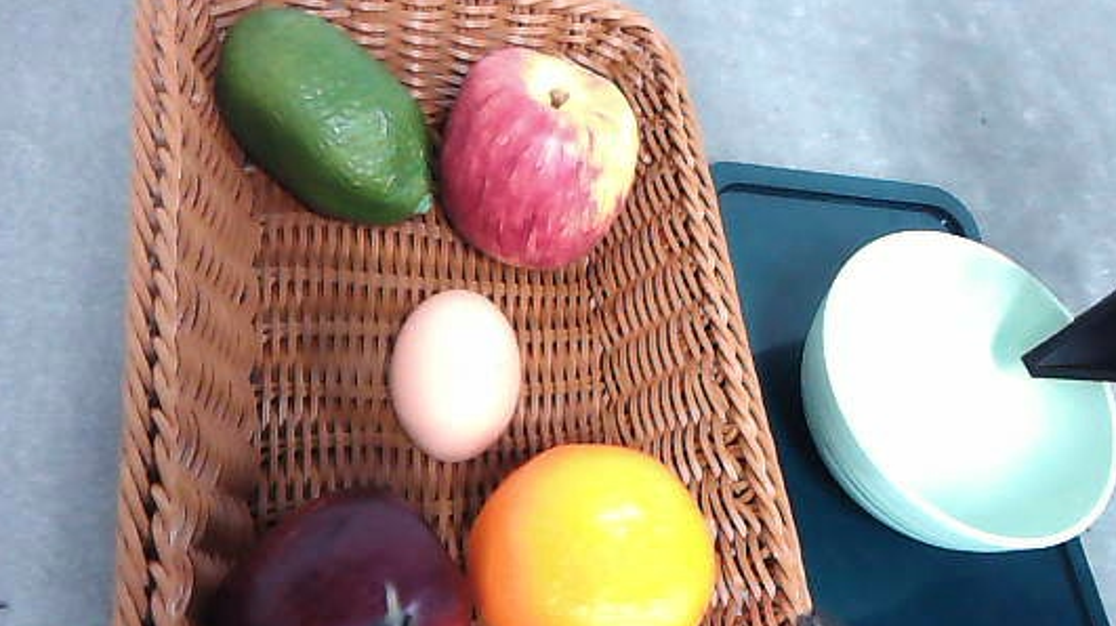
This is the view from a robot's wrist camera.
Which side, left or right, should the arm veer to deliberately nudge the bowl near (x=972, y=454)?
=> right
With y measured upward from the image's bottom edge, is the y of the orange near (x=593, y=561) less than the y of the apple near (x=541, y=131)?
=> yes
